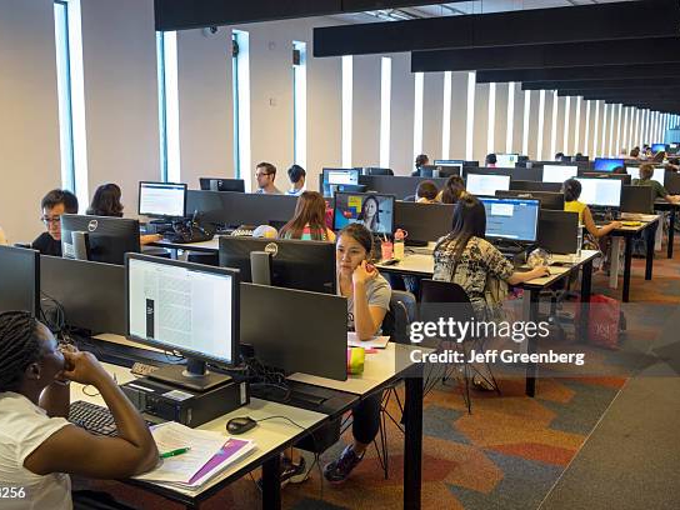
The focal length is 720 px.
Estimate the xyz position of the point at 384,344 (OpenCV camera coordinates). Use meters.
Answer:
(0.18, 0.36, 2.91)

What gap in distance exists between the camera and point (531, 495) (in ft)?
10.2

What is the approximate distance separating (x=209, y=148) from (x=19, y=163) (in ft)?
8.62

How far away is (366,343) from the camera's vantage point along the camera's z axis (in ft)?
9.59

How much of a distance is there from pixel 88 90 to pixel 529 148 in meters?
15.0

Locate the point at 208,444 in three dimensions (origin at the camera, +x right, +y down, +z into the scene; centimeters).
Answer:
(-36, 52, 197)

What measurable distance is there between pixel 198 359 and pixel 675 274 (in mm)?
7213

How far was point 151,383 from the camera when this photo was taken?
88.7 inches

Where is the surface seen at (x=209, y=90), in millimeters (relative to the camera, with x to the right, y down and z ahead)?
(-1519, -1911, 8387)

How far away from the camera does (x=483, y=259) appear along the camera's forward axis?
415 centimetres

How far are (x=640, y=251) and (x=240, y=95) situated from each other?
5.39 m

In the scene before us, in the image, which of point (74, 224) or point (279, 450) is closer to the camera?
point (279, 450)

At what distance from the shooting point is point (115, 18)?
7.03m

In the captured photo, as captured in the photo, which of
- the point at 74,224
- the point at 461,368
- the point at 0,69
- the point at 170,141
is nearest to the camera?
the point at 74,224

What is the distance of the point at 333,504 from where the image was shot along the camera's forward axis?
9.93 feet

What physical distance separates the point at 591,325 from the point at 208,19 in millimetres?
4229

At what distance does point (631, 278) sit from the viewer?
25.5ft

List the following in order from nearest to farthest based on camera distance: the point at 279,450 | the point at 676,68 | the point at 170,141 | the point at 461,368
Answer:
the point at 279,450
the point at 461,368
the point at 170,141
the point at 676,68

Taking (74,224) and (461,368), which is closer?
(74,224)

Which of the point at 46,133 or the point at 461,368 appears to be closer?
the point at 461,368

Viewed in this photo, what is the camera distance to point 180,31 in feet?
25.9

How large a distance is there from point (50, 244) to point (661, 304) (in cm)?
526

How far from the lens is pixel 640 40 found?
9.48 meters
